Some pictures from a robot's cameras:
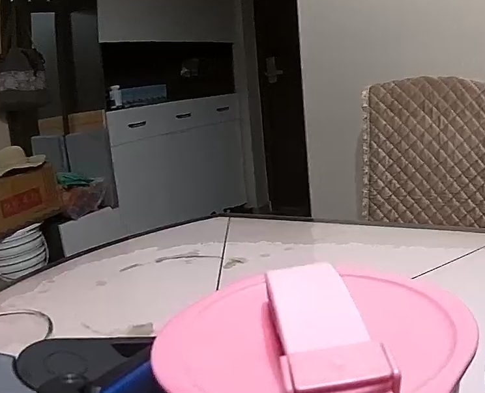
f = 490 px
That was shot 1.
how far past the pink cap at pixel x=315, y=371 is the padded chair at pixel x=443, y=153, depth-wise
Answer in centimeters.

106.3 centimetres

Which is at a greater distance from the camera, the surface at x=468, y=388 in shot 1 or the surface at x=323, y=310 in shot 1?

the surface at x=468, y=388 in shot 1

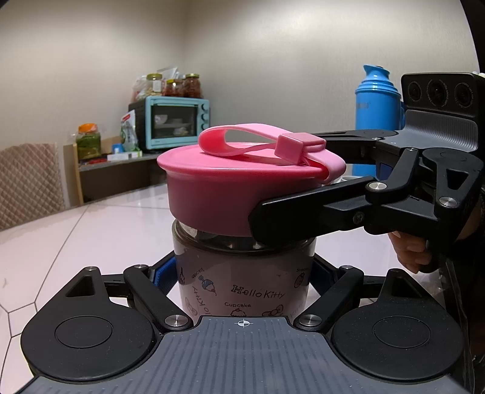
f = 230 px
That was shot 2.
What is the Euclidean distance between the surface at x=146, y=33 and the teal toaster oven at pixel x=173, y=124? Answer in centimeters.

71.7 centimetres

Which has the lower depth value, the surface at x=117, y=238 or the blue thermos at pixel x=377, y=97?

the surface at x=117, y=238

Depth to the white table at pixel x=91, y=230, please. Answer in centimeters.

34.0 centimetres

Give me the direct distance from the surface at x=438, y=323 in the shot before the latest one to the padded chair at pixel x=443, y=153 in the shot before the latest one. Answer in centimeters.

114.0 centimetres

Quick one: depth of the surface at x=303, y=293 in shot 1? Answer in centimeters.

12.4 centimetres

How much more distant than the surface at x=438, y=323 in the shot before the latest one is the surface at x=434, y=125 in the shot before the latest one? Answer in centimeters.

104.3 centimetres

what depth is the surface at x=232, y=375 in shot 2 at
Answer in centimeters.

3.8 centimetres

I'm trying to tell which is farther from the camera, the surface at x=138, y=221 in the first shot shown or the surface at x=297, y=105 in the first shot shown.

the surface at x=297, y=105 in the first shot shown

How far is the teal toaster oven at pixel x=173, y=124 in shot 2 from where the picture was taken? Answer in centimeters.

120.2 centimetres

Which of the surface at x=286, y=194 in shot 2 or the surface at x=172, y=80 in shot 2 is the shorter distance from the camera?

the surface at x=286, y=194 in shot 2

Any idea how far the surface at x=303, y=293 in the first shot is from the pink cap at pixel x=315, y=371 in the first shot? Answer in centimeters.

3.2 centimetres

